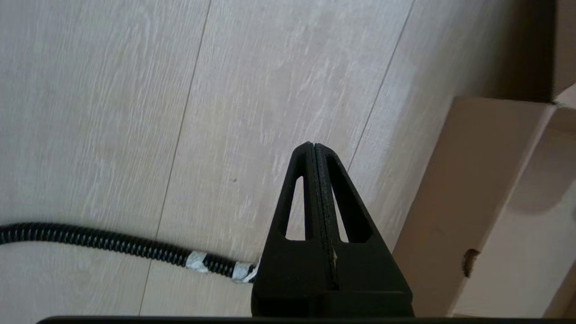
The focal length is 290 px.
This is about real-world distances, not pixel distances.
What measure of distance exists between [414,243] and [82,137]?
401 millimetres

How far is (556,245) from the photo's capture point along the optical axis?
0.413 meters

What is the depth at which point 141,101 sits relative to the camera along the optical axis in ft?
1.019

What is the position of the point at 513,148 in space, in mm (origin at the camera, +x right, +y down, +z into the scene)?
(195, -16, 251)

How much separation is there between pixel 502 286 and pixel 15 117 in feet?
2.159

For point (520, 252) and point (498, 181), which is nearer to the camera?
point (498, 181)

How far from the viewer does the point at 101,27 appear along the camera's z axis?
287 millimetres

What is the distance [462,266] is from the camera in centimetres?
27.6

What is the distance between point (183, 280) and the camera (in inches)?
14.77

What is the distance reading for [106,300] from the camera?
0.374m

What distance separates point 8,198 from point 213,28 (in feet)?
0.992

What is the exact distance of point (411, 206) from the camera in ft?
1.238

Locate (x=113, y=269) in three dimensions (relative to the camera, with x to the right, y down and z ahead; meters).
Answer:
(-0.219, 0.129, 0.363)

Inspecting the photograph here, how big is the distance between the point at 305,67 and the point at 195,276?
0.291 m

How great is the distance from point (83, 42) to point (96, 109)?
0.217 ft

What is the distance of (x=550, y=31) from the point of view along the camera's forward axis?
0.330 m

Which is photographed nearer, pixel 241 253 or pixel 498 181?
pixel 498 181

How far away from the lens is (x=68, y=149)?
31.9 centimetres

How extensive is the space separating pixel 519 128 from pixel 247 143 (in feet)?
0.853

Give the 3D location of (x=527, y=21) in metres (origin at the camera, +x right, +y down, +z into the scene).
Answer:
(0.269, -0.163, 0.325)
